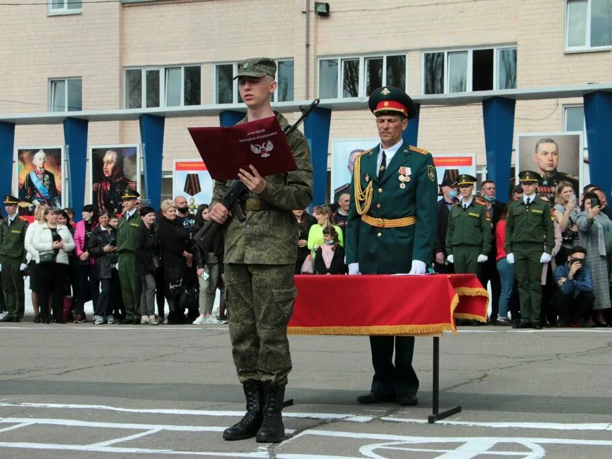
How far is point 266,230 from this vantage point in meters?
6.81

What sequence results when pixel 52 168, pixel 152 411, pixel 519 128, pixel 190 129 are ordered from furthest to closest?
pixel 519 128, pixel 52 168, pixel 152 411, pixel 190 129

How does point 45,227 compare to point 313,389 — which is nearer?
point 313,389

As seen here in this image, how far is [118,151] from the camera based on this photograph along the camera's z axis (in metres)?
20.8

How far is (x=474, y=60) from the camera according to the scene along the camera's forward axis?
27896 millimetres

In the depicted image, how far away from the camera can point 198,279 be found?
1711cm

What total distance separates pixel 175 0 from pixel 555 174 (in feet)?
54.0

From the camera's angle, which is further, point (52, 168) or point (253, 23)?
point (253, 23)

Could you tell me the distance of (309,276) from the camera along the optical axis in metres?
7.58

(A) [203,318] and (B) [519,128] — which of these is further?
(B) [519,128]

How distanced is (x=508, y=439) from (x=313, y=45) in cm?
2330

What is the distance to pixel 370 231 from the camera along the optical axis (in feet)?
25.7

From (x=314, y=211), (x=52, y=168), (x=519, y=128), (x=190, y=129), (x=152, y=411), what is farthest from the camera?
(x=519, y=128)

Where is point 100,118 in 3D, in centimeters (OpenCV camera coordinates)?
(-377, -203, 2089)

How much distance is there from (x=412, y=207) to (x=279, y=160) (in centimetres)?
149

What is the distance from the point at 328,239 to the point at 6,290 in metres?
5.63

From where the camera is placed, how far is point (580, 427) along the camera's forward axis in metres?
7.06

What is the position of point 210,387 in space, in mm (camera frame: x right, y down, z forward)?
(-772, 1277, 9226)

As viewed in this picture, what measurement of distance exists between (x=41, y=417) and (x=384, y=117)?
3087mm

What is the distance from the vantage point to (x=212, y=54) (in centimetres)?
3032

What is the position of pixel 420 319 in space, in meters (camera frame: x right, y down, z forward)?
(0.72, 0.56, 7.21)

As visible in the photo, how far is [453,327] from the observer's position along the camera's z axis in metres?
7.11

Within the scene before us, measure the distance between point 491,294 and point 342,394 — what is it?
865cm
